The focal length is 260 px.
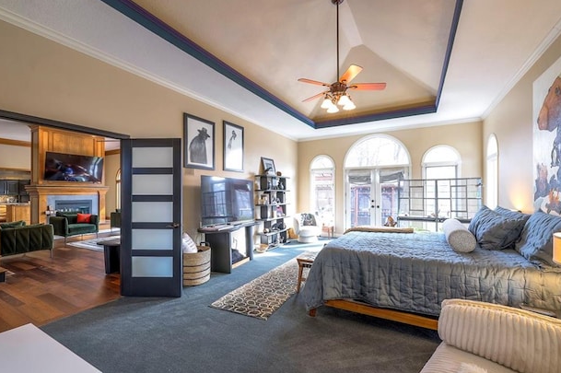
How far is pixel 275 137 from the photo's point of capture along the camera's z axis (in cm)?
668

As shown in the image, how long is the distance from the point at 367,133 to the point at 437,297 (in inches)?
203

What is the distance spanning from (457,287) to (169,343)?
2.59 meters

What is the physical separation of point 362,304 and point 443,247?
113 cm

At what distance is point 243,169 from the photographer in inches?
217

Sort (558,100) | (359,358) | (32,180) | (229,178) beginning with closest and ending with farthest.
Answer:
1. (359,358)
2. (558,100)
3. (229,178)
4. (32,180)

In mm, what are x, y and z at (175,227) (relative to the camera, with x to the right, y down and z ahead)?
(-1395, 553, 3410)

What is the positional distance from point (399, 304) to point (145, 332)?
245cm

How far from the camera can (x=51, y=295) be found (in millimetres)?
3361

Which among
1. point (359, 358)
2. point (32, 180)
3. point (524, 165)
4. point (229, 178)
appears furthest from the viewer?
point (32, 180)

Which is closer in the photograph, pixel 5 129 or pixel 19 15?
pixel 19 15

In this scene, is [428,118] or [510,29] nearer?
[510,29]

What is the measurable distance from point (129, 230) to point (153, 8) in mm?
2632

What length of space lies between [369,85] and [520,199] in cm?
254

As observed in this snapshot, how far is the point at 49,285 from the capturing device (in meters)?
3.67

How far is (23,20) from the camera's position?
251cm

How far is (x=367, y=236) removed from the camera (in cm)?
339

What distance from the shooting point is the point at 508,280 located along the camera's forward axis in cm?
204

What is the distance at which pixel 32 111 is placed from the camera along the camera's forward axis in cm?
263

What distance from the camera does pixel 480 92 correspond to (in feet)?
13.7

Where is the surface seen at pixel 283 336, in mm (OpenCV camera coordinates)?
(26, 1409, 2381)

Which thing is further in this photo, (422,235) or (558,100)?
(422,235)

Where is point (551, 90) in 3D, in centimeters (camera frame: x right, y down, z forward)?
(275, -97, 256)
